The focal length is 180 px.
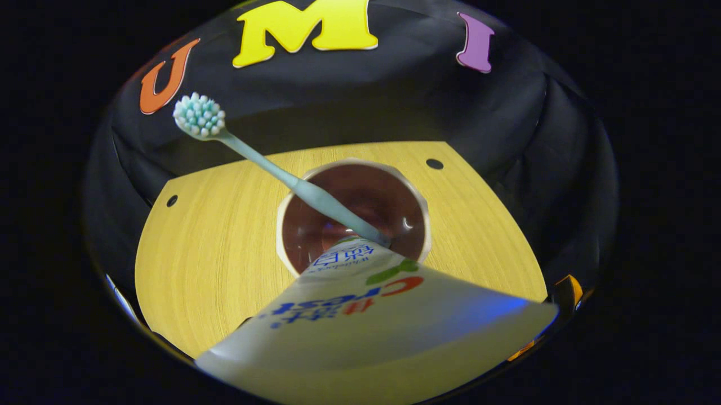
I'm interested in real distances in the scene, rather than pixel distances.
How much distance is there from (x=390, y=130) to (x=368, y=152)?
0.078m

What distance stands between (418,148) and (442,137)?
7.4 cm

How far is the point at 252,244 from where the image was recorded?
0.271 metres

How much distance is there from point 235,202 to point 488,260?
20.51 inches

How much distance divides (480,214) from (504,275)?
0.156m

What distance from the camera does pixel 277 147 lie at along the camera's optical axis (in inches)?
13.70

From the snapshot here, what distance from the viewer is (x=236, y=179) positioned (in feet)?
1.157

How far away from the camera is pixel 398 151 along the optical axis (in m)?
0.403

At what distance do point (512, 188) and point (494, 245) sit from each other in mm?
290

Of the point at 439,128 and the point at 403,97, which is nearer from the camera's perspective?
the point at 403,97

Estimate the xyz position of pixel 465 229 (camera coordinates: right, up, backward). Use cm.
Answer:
(20.2, -4.6, -29.4)

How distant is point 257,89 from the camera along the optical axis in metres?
0.218

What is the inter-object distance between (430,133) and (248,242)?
0.471 meters

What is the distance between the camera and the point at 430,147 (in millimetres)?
421

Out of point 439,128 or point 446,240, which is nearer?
point 446,240

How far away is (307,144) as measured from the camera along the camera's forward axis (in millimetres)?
364

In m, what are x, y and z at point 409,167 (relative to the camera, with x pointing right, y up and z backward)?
(0.114, 0.104, -0.381)

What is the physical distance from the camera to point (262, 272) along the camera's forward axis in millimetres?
244

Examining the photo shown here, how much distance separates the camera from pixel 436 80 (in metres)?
0.250

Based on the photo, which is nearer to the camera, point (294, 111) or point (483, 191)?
point (294, 111)

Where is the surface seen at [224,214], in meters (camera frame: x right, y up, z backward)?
(-0.283, -0.015, -0.303)
